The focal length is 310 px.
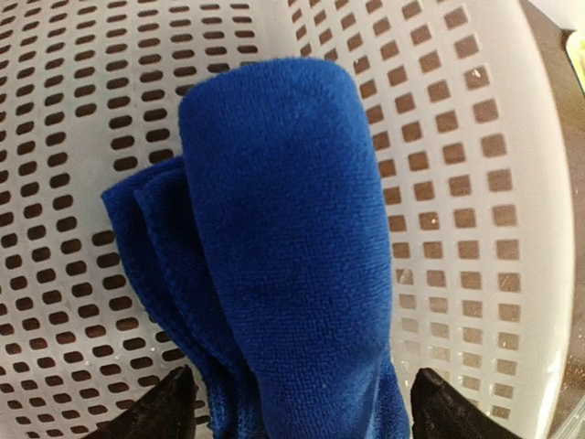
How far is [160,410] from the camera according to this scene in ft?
0.227

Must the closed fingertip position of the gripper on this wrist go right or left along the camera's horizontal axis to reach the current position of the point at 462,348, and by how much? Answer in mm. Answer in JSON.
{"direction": "right", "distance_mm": 59}

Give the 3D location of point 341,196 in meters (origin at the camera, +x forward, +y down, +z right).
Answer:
(0.078, -0.008, 0.010)

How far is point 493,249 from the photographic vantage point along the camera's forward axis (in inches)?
3.25

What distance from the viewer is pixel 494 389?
3.48 inches

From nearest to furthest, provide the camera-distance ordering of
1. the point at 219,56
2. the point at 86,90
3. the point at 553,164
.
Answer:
1. the point at 553,164
2. the point at 86,90
3. the point at 219,56

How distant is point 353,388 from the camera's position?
0.080 m

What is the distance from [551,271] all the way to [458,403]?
1.81 inches

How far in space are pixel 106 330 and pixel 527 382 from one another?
16.5cm

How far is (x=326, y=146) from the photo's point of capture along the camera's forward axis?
0.078 meters

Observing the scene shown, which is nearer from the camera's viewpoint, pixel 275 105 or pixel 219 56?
pixel 275 105

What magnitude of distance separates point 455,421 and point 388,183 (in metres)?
0.082

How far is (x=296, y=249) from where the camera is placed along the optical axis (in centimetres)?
7.8

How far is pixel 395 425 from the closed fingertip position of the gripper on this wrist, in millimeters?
48

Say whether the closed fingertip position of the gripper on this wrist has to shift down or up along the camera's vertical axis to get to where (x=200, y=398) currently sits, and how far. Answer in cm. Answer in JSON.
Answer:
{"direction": "down", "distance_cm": 2.6}

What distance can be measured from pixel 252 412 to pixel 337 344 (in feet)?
0.174

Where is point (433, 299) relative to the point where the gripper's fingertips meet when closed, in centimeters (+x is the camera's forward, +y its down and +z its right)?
(1.1, -2.7, 4.8)

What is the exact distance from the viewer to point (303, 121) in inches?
3.04

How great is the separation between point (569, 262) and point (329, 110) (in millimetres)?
83

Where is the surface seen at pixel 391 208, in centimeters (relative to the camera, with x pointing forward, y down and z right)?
(11.2, -0.8, 3.4)

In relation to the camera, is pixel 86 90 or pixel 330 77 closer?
pixel 330 77

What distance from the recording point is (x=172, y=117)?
0.393 ft

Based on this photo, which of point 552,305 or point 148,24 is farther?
point 148,24

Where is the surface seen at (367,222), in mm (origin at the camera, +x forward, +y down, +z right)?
(80, -2, 18)

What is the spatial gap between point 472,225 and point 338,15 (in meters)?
0.096

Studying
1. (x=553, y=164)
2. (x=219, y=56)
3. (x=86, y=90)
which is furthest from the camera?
(x=219, y=56)

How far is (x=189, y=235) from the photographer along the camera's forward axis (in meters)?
0.098
